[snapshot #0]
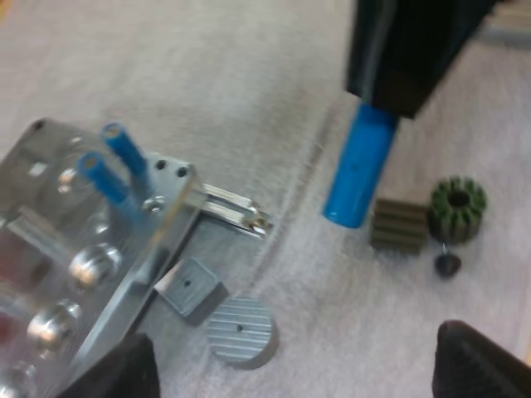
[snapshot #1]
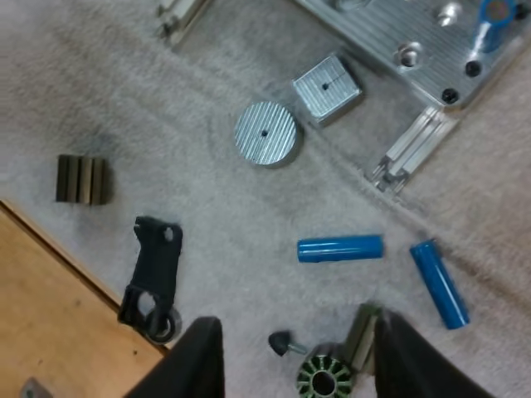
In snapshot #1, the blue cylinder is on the right.
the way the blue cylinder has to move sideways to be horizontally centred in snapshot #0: left.
